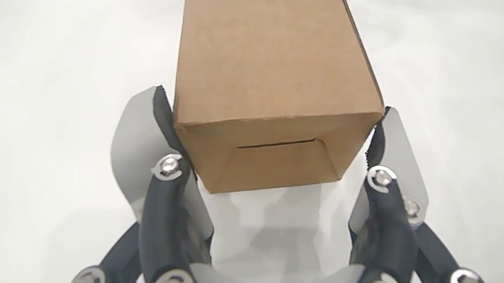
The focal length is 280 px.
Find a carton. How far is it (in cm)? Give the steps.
Position in the image: (273, 47)
Edges: (175, 94), (378, 88)
Size in the image = √((378 − 175)² + (94 − 88)²) = 203 px
Physical size ≈ 8.0 cm
Depth = focal length × physical size / size in the image = 280 × 8.0 / 203 = 11.0 cm
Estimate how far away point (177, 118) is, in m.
0.10
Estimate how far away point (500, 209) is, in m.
0.17
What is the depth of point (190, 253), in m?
0.07
